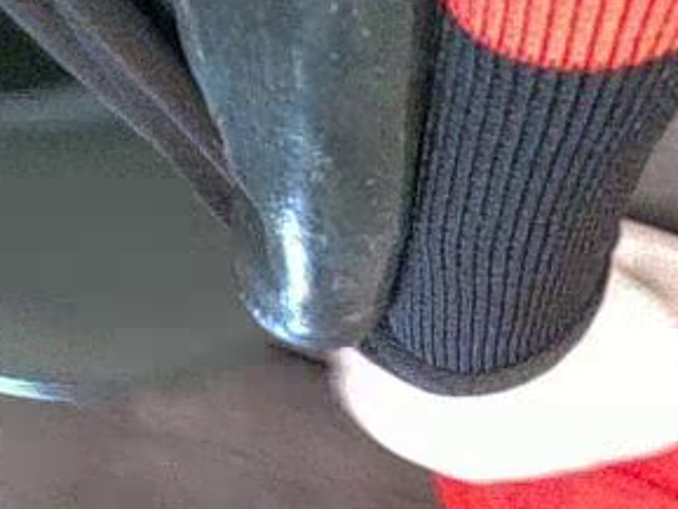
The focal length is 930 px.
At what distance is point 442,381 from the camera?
3.69 inches

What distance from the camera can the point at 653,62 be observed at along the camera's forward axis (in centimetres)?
6.3

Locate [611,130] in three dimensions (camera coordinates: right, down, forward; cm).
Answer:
(1.9, -0.8, 6.5)

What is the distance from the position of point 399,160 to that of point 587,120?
1.3 cm

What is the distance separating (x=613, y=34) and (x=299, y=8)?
2.1cm

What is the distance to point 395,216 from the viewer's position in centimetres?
7.2

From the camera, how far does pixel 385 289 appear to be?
0.266 ft

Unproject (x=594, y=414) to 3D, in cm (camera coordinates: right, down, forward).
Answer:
(17.7, 11.0, 63.4)

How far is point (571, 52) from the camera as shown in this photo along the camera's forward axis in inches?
2.45

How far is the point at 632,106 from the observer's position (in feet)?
0.212

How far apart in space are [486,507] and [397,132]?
2.974 feet

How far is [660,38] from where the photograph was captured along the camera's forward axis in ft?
0.204

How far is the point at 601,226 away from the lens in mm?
72

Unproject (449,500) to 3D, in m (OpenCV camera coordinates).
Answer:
(0.115, 0.256, 0.952)

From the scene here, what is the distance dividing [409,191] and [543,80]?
0.042 ft

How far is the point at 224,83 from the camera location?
70 mm
